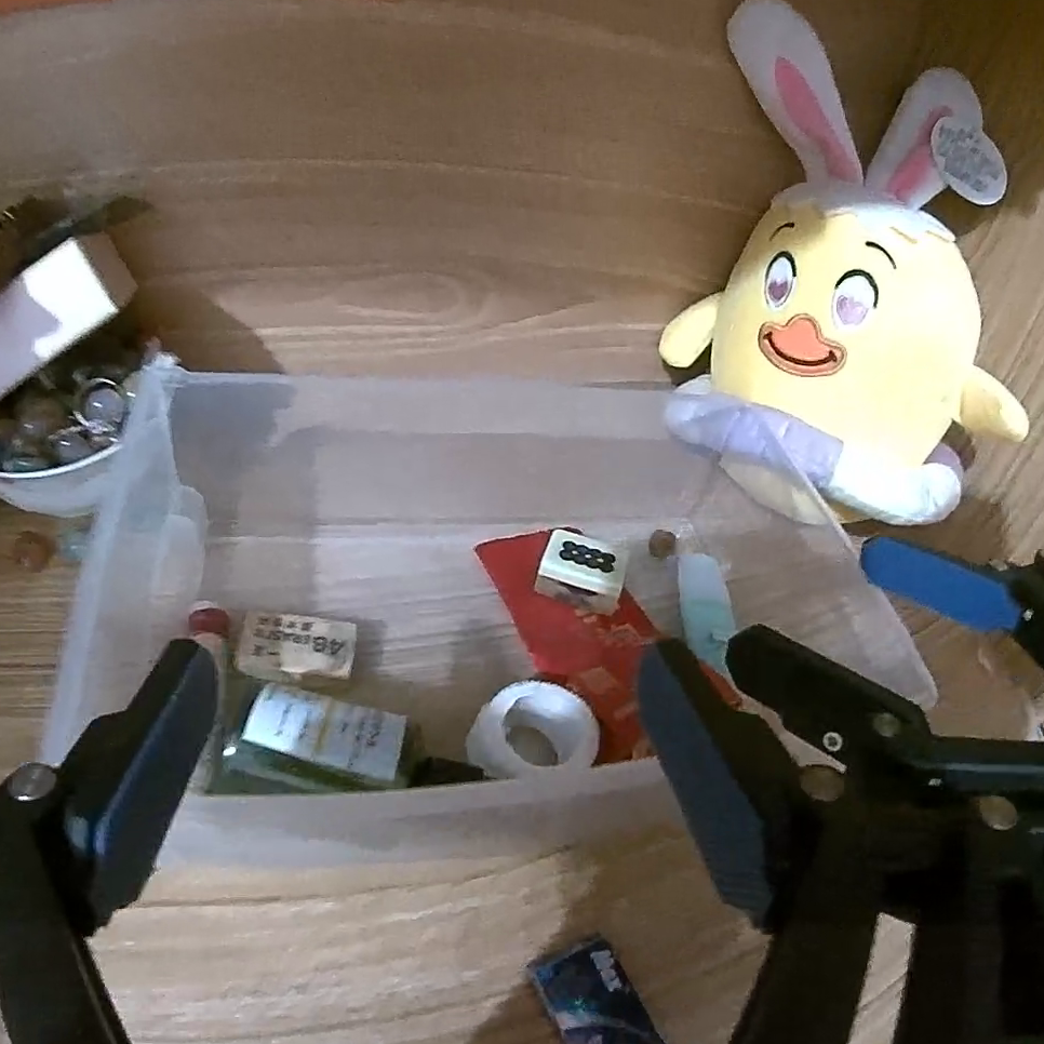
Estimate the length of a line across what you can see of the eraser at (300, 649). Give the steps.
Real size ≈ 4.3 cm
Opposite edges: (235, 645), (356, 653)
Size in pixels = sqrt((356 - 235)^2 + (653 - 645)^2) = 121 px
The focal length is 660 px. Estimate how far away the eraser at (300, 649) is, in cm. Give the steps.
Depth = focal length * real size / size in pixels = 660 * 4.3 / 121 = 23.5 cm
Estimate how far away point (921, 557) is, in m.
0.162
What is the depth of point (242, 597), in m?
0.253
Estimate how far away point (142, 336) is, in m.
0.274
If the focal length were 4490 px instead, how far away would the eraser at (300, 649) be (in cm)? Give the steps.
Depth = focal length * real size / size in pixels = 4490 * 4.3 / 121 = 159.6 cm
